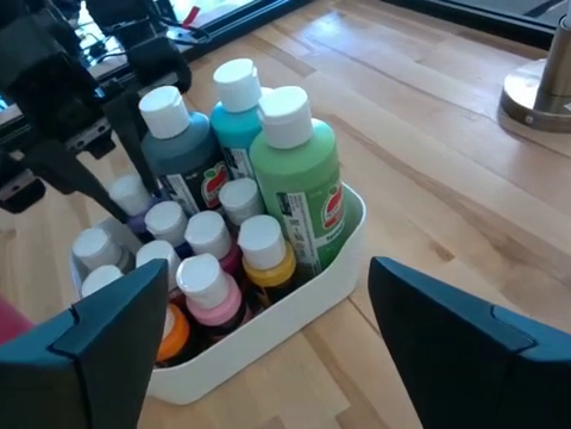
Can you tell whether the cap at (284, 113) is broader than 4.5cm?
No
